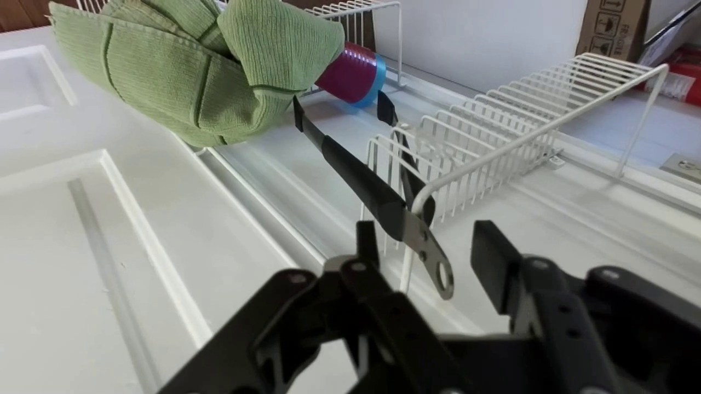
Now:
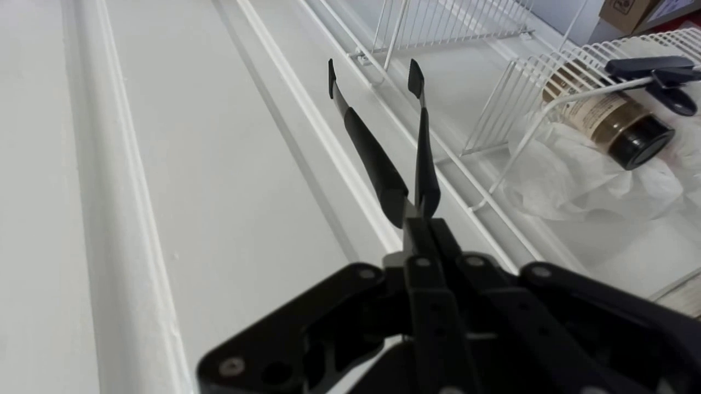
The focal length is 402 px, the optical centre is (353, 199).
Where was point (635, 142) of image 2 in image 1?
out of view
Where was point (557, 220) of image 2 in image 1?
out of view
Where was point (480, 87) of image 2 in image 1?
hidden
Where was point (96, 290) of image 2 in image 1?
out of view
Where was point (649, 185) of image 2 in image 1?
out of view
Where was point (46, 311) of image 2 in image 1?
out of view
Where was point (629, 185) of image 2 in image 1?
out of view
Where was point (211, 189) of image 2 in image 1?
out of view
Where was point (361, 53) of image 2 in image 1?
hidden
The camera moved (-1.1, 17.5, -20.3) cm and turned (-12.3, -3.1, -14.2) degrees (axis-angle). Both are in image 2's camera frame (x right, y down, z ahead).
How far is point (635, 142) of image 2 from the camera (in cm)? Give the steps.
In image 1: out of view, so can't triangulate
Estimated depth ≈ 31.5 cm
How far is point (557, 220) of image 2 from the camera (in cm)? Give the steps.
In image 1: out of view, so can't triangulate
Estimated depth ≈ 37.3 cm
